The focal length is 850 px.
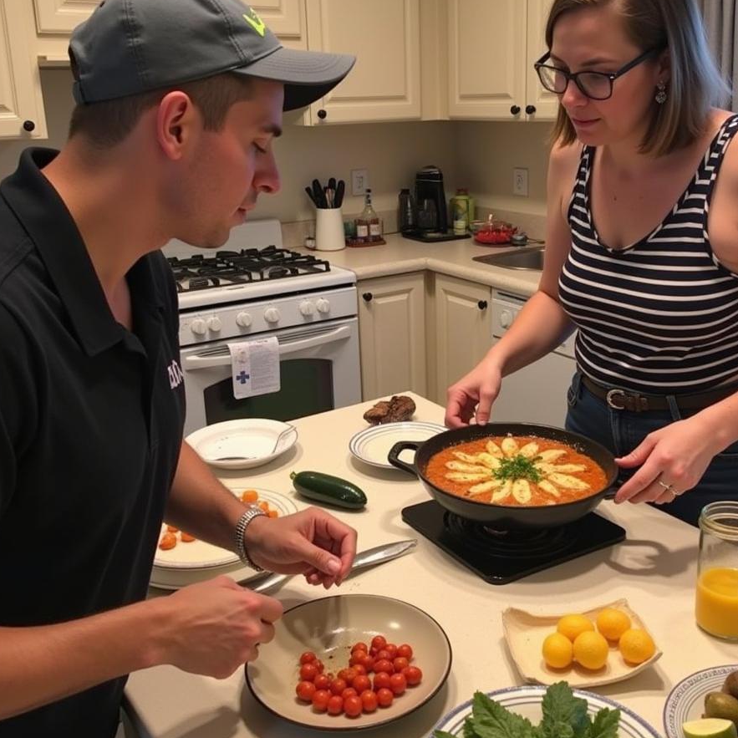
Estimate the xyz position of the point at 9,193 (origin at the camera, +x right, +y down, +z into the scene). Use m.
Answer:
(-0.37, -0.18, 0.89)

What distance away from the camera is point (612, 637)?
1036 millimetres

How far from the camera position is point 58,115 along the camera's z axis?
3302 mm

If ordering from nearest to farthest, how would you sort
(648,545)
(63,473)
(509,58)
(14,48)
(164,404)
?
(63,473) → (164,404) → (648,545) → (14,48) → (509,58)

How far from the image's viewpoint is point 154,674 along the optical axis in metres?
1.06

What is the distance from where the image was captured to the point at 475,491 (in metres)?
1.29

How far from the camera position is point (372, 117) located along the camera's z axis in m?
3.56

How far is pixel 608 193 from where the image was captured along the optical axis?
155 centimetres

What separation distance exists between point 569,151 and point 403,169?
99.9 inches

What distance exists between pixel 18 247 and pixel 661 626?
89cm

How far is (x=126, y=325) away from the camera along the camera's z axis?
1.07 meters

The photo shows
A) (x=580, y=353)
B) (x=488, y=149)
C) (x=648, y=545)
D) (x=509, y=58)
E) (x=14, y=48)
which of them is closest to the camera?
(x=648, y=545)

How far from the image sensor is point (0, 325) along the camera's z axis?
0.79 metres

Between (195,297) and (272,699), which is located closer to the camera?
(272,699)

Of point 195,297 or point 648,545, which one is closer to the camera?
point 648,545

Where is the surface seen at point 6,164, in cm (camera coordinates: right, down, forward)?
(-136, -77, 322)

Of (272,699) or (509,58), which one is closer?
(272,699)

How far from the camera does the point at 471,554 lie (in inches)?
50.2

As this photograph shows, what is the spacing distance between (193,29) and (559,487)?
2.71 ft

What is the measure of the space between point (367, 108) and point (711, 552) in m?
2.81

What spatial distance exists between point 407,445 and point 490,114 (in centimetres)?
241

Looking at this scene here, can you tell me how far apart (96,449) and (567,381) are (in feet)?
7.34

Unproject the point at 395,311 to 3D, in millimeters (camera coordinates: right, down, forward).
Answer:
(110, -236, 3481)
